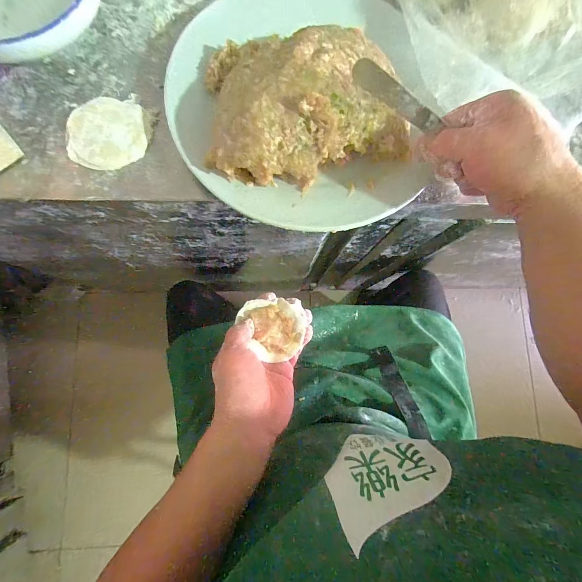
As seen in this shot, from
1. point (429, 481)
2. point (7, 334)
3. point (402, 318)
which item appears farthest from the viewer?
point (7, 334)

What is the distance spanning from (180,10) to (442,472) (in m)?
0.575

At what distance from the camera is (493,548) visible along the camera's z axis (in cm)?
20.1

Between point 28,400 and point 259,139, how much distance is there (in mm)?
1110

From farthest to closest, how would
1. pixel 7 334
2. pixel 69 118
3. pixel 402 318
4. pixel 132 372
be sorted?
pixel 132 372
pixel 7 334
pixel 402 318
pixel 69 118

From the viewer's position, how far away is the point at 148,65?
33.8 cm

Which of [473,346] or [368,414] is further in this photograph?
[473,346]

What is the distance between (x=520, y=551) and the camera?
193mm

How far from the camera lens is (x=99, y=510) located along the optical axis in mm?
1030

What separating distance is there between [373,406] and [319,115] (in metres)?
0.375

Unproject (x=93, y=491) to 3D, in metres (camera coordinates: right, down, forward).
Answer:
(-0.671, 0.682, 1.033)

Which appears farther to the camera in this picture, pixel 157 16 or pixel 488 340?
pixel 488 340

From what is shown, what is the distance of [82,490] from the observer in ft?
3.308

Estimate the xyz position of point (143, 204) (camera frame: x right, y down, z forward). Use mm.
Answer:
(-156, -91, 320)

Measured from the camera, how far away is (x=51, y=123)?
318 mm

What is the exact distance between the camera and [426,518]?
240 millimetres

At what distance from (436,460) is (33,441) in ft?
3.803

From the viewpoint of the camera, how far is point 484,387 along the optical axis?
110.7cm

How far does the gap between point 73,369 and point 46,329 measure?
0.561 ft

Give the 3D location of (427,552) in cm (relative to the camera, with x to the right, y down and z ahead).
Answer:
(9.6, 18.3, 21.3)

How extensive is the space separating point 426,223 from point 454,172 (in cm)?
15.2

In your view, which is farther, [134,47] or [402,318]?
[402,318]

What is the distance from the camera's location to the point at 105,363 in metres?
1.139
